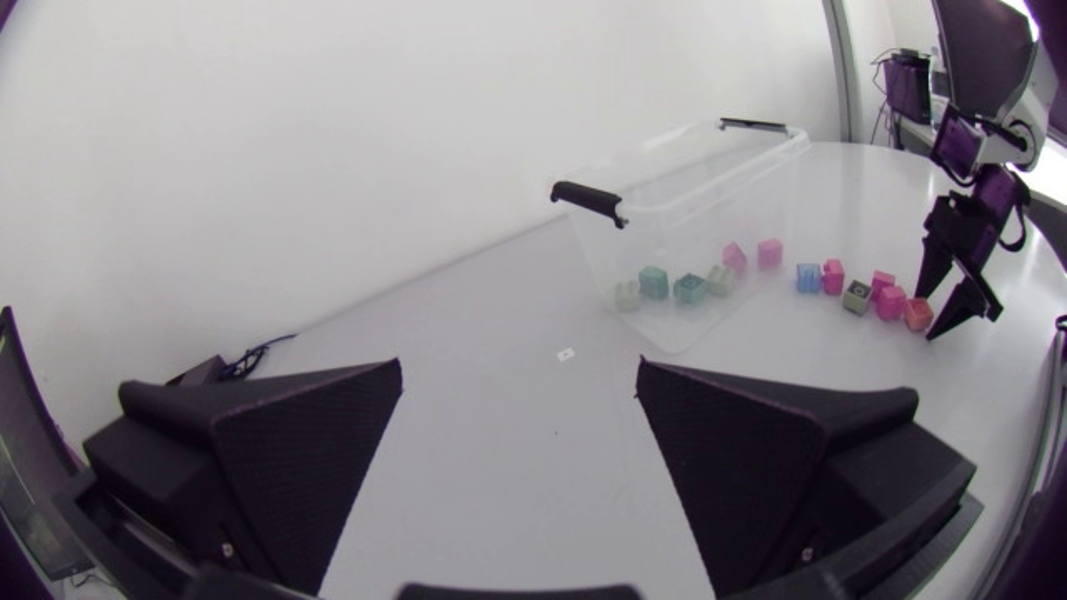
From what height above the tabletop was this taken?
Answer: 29.4 cm
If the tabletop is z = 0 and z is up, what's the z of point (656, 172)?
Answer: 13.3 cm
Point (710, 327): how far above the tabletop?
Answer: 0.0 cm
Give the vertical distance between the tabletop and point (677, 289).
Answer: 8.5 cm
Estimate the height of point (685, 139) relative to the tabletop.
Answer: 15.9 cm
